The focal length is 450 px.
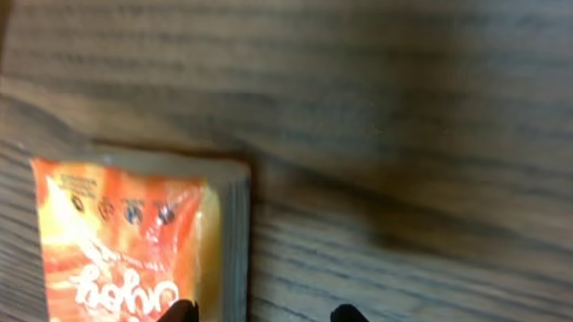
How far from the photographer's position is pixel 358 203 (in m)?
0.11

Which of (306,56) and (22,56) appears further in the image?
(22,56)

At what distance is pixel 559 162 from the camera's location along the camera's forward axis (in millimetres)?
99

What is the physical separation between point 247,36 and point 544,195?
79 mm

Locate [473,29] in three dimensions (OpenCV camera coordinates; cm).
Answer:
(4.1, -2.9, 9.8)

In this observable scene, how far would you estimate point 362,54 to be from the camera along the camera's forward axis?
10.5 cm

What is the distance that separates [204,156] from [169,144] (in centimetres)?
1.1

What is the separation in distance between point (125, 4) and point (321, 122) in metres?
0.06

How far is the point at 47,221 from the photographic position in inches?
4.56

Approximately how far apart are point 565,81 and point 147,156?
0.10 m

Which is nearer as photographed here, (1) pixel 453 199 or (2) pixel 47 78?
(1) pixel 453 199

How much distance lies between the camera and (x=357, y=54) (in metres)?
0.10

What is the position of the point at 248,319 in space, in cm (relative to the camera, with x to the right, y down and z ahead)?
(-1.1, 4.6, 12.9)

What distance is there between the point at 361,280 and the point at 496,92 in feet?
0.18

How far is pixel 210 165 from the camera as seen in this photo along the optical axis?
11.6 cm

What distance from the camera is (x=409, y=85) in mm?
104

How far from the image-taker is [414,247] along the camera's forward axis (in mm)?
112

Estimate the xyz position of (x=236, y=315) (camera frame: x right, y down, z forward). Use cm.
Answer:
(-1.4, 4.2, 12.1)

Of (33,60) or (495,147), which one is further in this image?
(33,60)

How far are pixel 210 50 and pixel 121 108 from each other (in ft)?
0.11

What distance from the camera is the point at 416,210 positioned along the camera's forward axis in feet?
0.36
